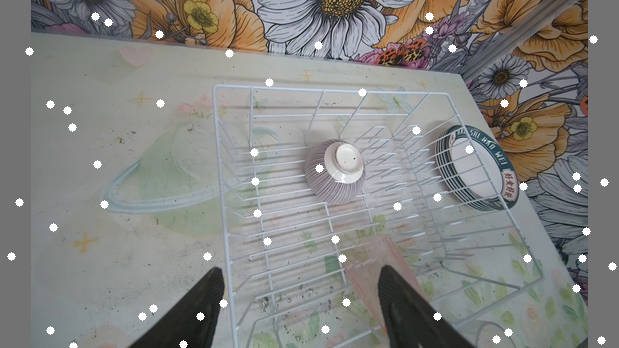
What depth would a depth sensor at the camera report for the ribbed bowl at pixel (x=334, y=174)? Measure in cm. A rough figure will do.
31 centimeters

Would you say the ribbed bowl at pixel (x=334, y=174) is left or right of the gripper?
right

